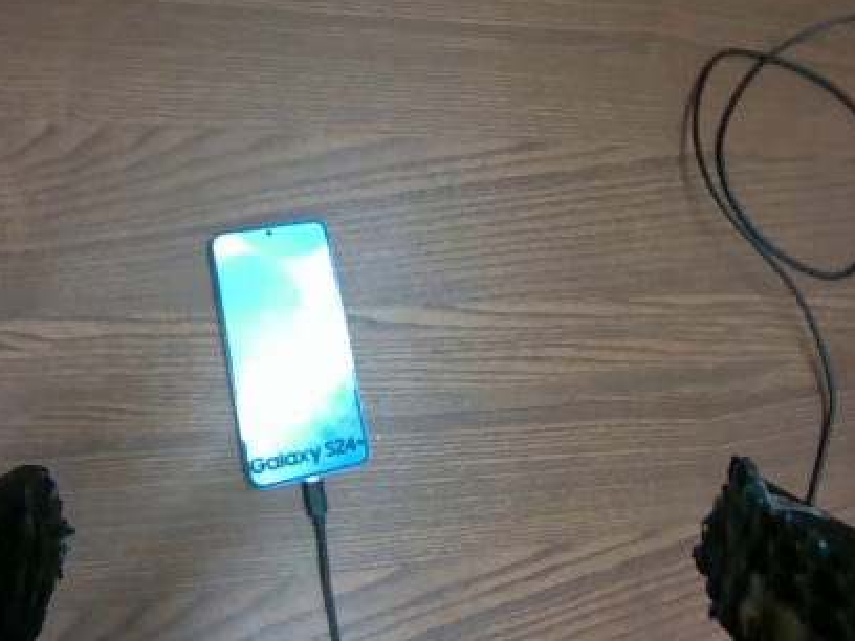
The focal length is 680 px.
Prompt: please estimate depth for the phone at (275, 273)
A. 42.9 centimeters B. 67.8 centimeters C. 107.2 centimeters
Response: A. 42.9 centimeters

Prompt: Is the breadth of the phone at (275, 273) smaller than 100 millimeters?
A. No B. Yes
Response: B. Yes

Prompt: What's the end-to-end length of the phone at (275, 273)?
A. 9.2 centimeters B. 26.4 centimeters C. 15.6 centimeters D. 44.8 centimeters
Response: C. 15.6 centimeters

